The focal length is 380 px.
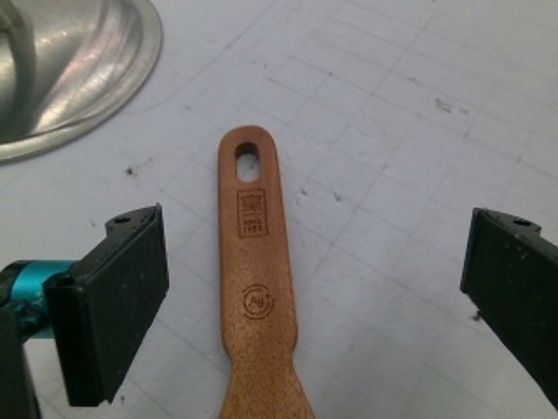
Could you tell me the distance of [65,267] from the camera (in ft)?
0.238

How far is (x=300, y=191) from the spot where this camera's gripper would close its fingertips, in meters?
0.047

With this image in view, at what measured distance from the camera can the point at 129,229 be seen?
3.35 inches

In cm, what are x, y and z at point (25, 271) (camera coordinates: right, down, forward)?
(-5.0, 1.2, 7.4)

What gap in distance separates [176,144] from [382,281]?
106 mm

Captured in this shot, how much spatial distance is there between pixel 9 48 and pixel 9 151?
6.3cm

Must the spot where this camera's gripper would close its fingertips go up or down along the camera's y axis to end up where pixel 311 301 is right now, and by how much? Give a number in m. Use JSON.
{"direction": "down", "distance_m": 0.025}

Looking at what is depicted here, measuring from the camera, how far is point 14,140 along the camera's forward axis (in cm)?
16.9

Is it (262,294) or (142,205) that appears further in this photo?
(142,205)

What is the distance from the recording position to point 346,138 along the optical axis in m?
0.172

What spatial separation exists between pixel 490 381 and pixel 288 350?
67 millimetres

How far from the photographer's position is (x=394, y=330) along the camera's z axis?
13.0cm

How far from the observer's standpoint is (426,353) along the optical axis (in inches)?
4.99

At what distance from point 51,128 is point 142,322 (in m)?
0.130

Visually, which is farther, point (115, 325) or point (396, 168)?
point (396, 168)

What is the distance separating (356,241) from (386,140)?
53 mm

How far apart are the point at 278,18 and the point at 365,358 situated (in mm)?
184

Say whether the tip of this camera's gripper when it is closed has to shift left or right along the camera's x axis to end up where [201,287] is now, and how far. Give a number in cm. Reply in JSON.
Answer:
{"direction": "left", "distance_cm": 3.8}

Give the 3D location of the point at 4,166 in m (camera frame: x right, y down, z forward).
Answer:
(-0.122, -0.019, 0.167)

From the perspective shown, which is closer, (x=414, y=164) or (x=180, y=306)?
(x=180, y=306)

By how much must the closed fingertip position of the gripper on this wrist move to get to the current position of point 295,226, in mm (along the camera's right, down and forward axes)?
(-3, -1, 37)

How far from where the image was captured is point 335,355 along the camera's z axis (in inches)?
5.00

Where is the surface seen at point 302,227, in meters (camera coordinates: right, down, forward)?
(0.009, 0.007, 0.150)

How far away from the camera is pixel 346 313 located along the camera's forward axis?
134mm

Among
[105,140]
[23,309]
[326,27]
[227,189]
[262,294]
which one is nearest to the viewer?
[23,309]

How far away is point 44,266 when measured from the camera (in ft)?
0.246

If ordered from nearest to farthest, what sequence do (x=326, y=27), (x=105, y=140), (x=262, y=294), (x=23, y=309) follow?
(x=23, y=309) < (x=262, y=294) < (x=105, y=140) < (x=326, y=27)
